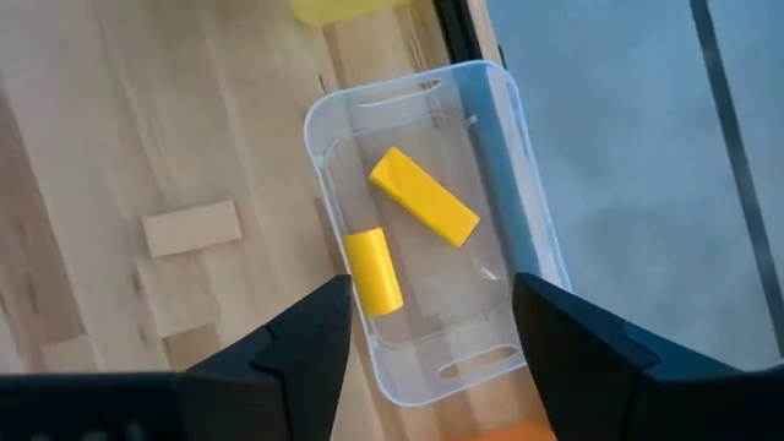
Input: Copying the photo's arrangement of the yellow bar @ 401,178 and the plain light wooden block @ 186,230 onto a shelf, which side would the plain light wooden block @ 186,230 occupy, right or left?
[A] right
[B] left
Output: B
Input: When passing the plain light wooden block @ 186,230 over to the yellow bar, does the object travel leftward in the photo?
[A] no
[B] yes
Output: A
